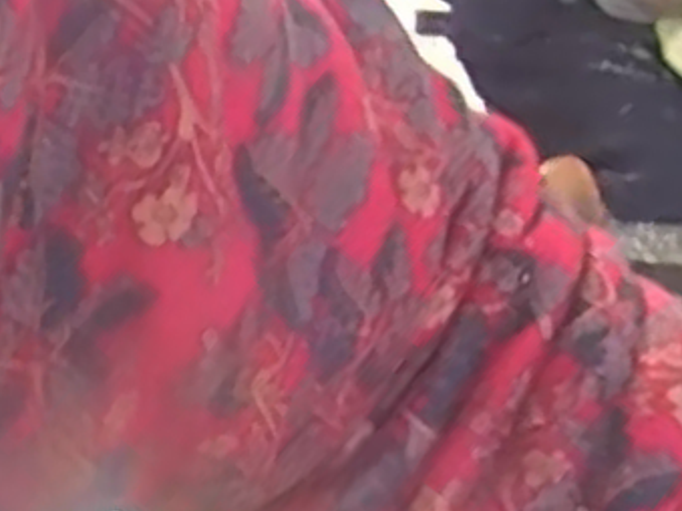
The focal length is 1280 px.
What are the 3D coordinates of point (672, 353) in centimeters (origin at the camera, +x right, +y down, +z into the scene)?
(7.7, 2.2, 31.5)

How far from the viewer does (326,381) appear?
0.909 ft

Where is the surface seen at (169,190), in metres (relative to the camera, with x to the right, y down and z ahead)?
(-0.029, -0.011, 0.215)

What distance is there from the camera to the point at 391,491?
0.32m

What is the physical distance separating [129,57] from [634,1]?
2.650 ft

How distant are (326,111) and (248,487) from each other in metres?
0.09

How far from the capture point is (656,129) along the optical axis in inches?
43.02

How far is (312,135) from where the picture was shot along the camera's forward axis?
0.26 metres

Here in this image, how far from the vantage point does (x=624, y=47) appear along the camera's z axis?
110.2cm

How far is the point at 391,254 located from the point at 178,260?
0.07 m

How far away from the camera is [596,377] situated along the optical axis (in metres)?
0.31

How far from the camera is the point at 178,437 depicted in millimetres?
252

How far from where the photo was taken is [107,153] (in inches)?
8.15

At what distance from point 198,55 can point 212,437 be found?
0.08 meters

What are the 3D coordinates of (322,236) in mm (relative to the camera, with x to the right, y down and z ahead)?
(-4, -4, 268)

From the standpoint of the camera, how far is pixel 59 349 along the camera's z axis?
0.22 metres
